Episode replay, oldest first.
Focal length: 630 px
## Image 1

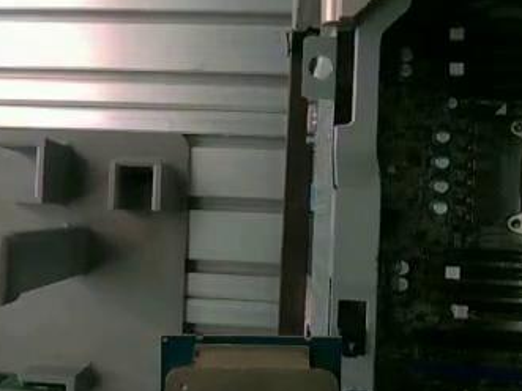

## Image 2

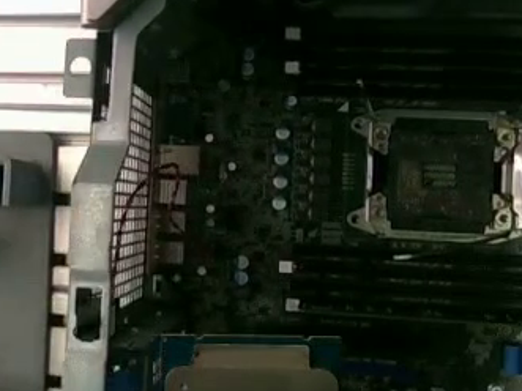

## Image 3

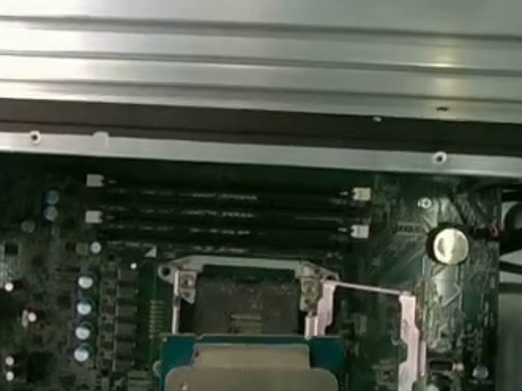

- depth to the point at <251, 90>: 386 millimeters
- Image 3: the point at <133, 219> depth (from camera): 354 millimeters
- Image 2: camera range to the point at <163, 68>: 342 millimeters
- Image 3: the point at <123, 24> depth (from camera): 382 millimeters
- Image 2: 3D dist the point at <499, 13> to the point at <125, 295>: 260 millimeters
